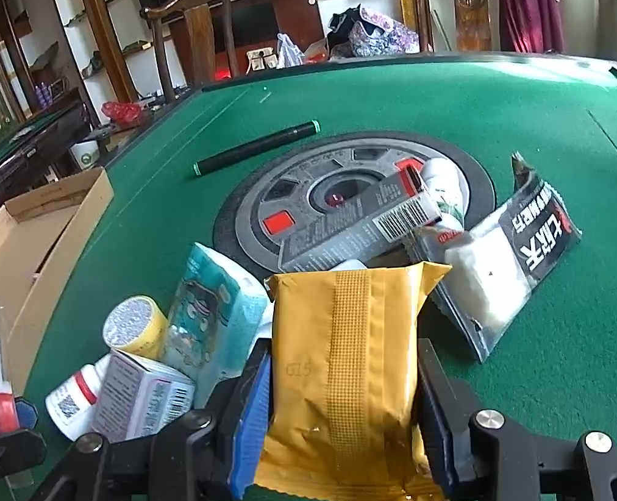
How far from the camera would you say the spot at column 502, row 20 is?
92.6 cm
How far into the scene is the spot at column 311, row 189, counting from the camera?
31.8 cm
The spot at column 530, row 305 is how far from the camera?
18.1 cm
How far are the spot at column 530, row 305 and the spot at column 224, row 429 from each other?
17.7 cm
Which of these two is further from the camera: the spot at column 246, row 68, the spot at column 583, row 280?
The spot at column 246, row 68
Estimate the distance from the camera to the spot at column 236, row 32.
212.6 cm
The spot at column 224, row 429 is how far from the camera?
7.6 cm
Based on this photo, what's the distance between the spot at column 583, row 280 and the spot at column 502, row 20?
116.0 cm
